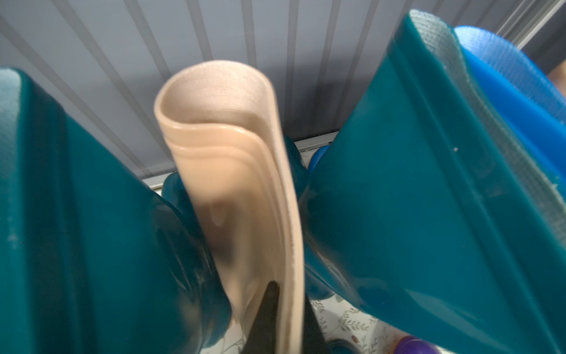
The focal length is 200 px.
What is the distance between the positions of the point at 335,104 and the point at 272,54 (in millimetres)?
170

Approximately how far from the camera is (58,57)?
21.3 centimetres

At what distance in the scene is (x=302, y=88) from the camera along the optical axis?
34.1 centimetres

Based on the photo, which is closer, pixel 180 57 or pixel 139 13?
pixel 139 13

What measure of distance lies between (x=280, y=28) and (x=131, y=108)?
0.743 feet

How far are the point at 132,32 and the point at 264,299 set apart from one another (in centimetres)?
27.8

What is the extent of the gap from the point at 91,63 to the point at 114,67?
2.0 centimetres

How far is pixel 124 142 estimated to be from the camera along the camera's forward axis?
32.1cm

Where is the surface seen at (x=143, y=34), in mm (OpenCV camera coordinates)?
(-152, -145, 218)

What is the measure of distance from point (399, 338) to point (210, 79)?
0.36m

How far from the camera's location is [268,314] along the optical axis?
7.2 cm

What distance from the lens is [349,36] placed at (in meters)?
0.29

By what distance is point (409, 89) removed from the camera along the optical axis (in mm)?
97

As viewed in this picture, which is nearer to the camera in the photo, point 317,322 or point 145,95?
point 317,322

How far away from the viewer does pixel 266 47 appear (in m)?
0.27

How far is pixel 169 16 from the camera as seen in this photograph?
212 mm

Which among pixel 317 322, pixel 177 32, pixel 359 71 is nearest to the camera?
pixel 317 322

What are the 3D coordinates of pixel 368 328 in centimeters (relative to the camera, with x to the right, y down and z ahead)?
(11.6, 19.2, 27.3)

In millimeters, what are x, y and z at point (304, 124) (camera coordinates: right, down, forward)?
(45, -103, 415)

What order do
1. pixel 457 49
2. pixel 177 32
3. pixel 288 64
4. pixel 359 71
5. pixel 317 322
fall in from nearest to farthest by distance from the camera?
pixel 317 322
pixel 457 49
pixel 177 32
pixel 288 64
pixel 359 71

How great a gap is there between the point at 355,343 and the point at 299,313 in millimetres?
287

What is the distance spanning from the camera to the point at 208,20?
0.739 feet

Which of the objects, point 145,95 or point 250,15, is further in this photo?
point 145,95
